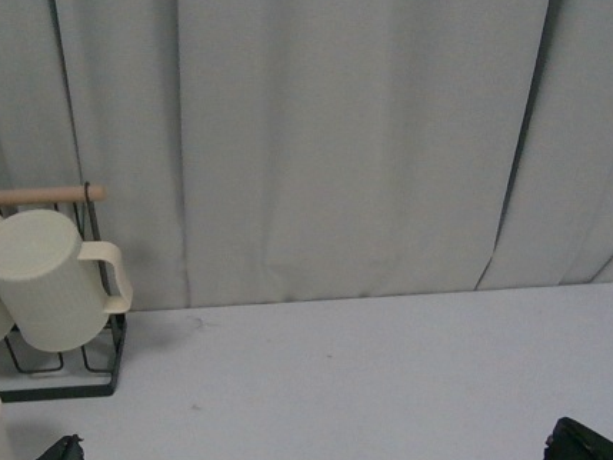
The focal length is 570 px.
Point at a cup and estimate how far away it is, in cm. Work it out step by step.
Location: (39, 265)
Edge pixels: (23, 212), (95, 334)
Span in the image = sqrt((95 - 23)^2 + (334 - 212)^2) = 142 px
Physical span ≈ 11.6 cm
Depth = focal length * physical span / span in the image = 570 * 11.6 / 142 = 46.6 cm
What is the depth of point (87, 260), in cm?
44.9
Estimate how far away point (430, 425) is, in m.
0.485
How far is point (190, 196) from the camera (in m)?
0.563
